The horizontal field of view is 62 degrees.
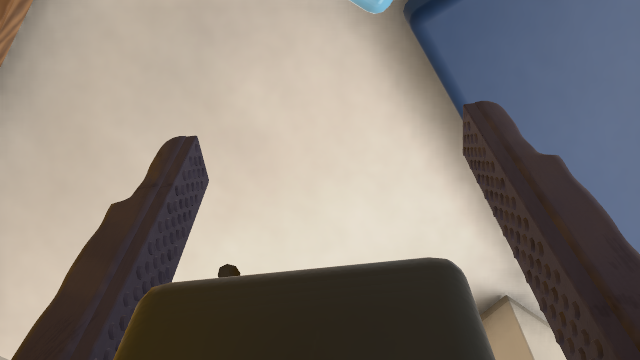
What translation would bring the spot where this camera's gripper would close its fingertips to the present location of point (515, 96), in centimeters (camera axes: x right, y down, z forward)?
(13.6, -4.8, 21.6)

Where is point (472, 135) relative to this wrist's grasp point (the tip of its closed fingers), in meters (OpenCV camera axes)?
(0.040, -0.001, -0.016)

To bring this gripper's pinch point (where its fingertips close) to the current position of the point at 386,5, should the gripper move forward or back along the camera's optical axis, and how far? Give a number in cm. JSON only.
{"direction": "forward", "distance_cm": 14.9}

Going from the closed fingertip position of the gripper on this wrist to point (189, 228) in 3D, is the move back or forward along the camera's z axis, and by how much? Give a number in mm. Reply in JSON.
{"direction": "back", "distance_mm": 19}

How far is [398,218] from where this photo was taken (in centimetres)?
49.7

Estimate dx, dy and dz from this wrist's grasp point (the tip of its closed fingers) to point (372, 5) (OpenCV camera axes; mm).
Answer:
(27, -91, 147)

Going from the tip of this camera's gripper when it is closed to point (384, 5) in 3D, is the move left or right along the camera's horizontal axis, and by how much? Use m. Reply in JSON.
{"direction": "right", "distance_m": 0.035}

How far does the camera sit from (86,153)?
46.6 cm

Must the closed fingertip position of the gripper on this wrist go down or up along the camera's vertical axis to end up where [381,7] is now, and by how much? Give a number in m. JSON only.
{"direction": "up", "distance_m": 0.090}

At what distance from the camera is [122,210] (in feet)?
0.426

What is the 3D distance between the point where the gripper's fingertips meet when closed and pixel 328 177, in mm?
308

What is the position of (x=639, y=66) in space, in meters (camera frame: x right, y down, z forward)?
(0.221, -0.079, 0.373)

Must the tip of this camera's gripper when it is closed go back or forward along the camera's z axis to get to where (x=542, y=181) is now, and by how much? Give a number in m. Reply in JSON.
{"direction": "back", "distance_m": 0.051}

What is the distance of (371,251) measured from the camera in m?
0.517

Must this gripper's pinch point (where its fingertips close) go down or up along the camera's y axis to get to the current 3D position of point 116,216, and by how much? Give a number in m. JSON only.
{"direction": "down", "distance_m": 0.020}

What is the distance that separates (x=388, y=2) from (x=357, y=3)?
0.060 feet

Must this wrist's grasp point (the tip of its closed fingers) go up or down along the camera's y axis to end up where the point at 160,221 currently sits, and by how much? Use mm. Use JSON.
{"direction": "down", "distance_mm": 21}

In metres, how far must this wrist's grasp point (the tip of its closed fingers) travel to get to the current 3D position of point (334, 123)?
0.284
